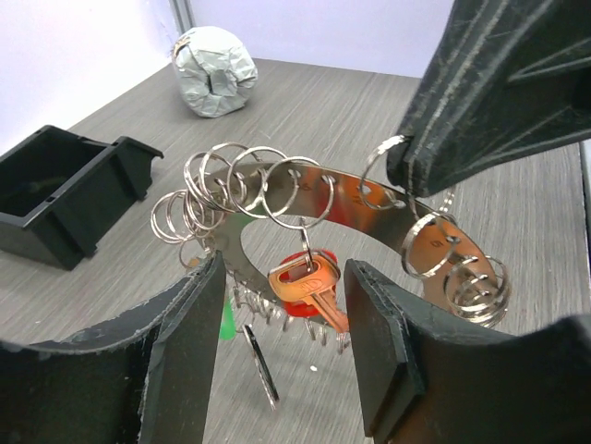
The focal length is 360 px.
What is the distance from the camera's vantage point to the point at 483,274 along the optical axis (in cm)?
12.2

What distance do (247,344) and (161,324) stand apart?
0.222 metres

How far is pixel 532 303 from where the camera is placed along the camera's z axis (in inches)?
11.70

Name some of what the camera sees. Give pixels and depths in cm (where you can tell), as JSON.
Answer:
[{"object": "green-headed key", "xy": [226, 321]}, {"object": "dark key", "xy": [262, 366], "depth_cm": 27.2}, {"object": "keyring", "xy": [355, 197]}, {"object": "red-headed key", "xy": [320, 262]}, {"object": "orange-brown key", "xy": [309, 289], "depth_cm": 14.4}]

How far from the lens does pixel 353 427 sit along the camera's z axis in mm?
244

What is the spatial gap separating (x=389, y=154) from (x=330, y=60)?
63.2 cm

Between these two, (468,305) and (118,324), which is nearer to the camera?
(118,324)

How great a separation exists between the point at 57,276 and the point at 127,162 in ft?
0.442

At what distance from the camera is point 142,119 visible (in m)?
0.566

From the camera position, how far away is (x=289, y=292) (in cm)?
14.5

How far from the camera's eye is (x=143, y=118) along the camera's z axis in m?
0.568

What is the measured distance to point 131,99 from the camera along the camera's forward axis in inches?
24.47

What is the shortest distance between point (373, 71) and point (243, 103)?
25.1 cm

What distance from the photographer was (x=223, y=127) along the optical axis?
53.1 centimetres

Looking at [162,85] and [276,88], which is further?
[162,85]

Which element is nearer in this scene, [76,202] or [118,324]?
[118,324]

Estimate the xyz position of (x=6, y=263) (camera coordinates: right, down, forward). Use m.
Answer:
(-0.303, 0.041, 0.375)

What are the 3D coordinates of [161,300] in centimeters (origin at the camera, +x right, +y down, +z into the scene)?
(-3.7, 2.1, 9.9)
